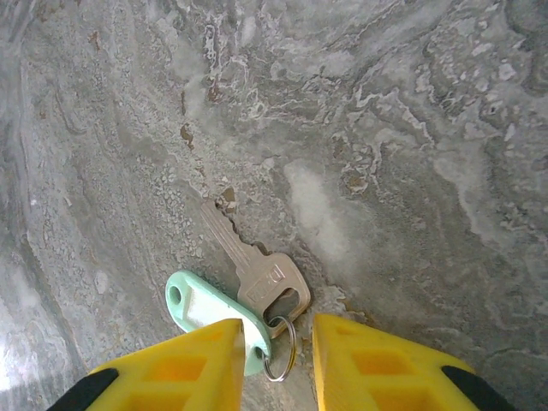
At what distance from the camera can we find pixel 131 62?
157 mm

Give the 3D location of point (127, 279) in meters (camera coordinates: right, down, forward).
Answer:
(-0.064, 0.032, 0.145)

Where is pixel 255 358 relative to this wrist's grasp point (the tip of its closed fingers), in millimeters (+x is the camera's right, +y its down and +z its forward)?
(-7, 13, 12)

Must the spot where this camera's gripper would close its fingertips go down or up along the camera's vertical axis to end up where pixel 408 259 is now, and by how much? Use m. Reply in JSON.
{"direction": "up", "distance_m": 0.022}

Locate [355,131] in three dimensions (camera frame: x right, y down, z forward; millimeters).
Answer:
(23, -21, 94)

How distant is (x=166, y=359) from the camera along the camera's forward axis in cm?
7.1

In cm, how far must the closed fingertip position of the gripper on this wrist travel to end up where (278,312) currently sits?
1.0

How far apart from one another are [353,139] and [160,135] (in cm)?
8.5

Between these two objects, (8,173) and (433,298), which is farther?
(8,173)

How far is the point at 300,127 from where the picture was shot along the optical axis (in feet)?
0.342

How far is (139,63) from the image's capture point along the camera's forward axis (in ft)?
0.504

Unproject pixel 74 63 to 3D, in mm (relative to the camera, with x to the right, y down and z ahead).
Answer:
(-113, -80, 187)

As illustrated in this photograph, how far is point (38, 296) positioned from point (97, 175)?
3.29 inches

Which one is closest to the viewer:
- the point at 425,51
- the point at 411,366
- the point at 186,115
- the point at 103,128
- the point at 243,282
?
the point at 411,366

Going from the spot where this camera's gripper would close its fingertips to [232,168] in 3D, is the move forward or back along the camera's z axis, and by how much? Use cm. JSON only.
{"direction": "forward", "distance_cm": 2.4}

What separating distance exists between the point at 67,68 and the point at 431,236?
211 mm

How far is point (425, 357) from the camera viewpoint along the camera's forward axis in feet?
0.220

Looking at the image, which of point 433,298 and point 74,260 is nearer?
point 433,298

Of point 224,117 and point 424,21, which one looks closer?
point 424,21

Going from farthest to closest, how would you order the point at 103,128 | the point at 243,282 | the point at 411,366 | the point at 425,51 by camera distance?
1. the point at 103,128
2. the point at 243,282
3. the point at 425,51
4. the point at 411,366

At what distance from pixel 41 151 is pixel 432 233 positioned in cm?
21.9

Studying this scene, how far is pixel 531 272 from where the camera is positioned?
7.1cm

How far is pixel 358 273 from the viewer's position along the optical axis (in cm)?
9.1

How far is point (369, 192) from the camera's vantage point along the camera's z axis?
91mm

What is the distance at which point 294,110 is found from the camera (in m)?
0.106

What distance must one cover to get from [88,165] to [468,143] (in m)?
0.168

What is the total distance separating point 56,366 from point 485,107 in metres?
0.216
